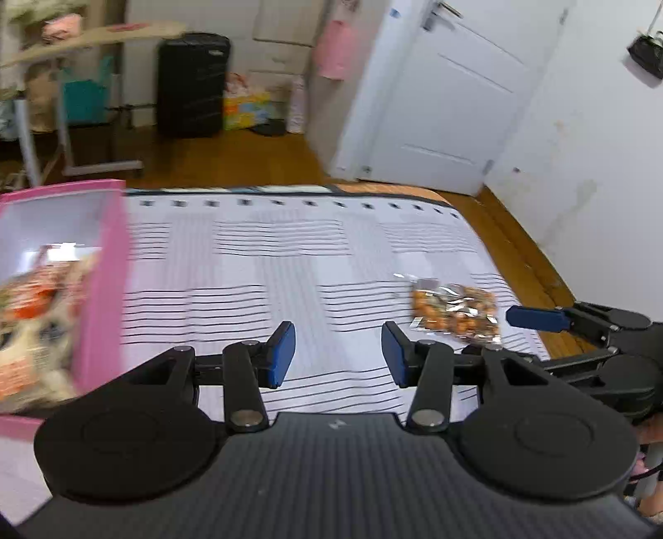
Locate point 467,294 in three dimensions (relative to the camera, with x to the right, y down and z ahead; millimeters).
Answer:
(197, 57, 429)

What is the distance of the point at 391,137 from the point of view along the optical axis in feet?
4.53

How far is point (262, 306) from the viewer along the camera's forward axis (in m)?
0.37

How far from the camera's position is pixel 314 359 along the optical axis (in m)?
0.34

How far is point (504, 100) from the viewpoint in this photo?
4.350ft

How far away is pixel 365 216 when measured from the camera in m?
0.55

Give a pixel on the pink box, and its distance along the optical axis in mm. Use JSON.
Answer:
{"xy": [106, 286], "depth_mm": 254}

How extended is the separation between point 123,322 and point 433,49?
140.1 cm

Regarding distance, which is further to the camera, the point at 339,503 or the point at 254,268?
the point at 254,268

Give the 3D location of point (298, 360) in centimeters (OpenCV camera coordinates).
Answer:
(-4.0, 11.7, 33.0)

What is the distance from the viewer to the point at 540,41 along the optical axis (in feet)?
3.41

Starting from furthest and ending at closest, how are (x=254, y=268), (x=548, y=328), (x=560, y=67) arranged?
(x=560, y=67) → (x=254, y=268) → (x=548, y=328)

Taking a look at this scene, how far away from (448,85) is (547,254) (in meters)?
1.02

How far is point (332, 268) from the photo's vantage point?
0.44 m

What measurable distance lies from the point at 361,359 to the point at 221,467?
32.3 centimetres

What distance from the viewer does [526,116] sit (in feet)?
4.53

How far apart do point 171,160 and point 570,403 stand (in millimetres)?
1528

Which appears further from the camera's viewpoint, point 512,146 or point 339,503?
point 512,146
